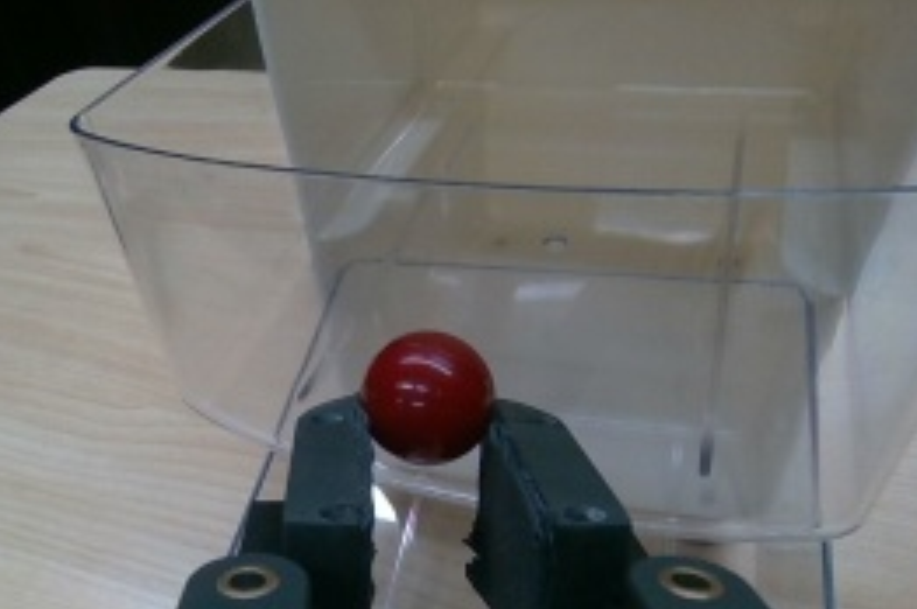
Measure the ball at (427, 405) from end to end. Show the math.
Physical size ≈ 1.9 cm
Edge pixels: (427, 330), (427, 463)
Apparent size = 463 - 330 = 133 px
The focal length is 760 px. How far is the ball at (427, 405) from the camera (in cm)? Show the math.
Depth = focal length × physical size / apparent size = 760 × 1.9 / 133 = 10.9 cm
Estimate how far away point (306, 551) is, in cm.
7.7
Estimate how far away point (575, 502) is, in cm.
7.9
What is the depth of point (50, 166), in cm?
50.2
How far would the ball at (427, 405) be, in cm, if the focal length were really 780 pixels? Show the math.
Depth = focal length × physical size / apparent size = 780 × 1.9 / 133 = 11.1 cm
